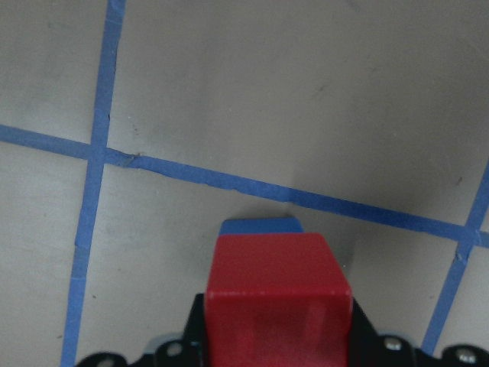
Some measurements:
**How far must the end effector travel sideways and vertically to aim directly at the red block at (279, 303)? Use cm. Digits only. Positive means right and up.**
[0.1, 1.6]

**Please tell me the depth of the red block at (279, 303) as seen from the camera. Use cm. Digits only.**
13.1

